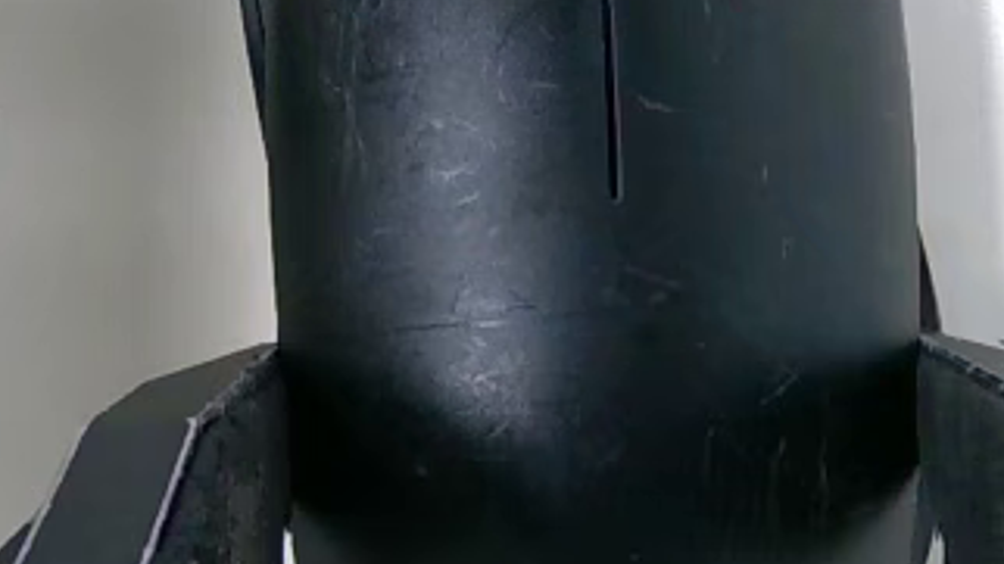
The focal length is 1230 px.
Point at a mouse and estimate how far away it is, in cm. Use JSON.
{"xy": [575, 1], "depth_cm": 9.1}
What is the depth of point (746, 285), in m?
0.09
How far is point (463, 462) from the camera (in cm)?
8.8
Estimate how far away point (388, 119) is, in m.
0.09
